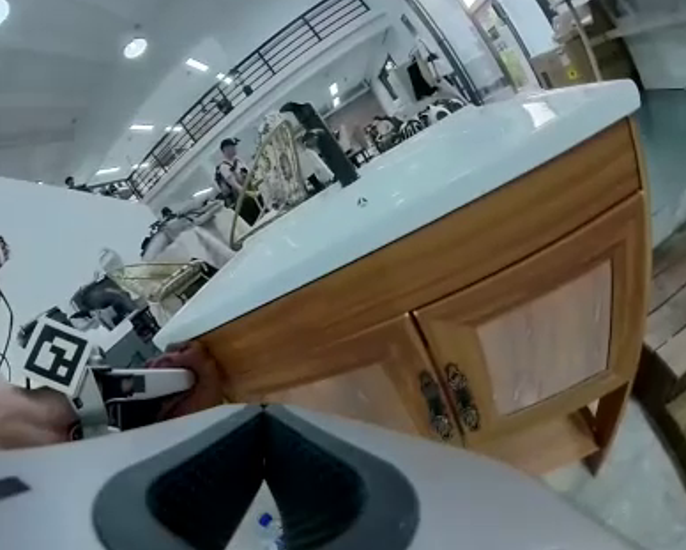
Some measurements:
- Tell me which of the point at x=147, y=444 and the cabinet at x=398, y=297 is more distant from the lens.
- the cabinet at x=398, y=297
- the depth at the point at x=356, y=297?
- 25.6 cm
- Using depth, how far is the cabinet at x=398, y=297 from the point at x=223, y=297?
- 18.4 cm
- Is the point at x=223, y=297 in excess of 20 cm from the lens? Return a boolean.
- true
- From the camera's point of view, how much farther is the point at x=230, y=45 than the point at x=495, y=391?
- 415.8 cm
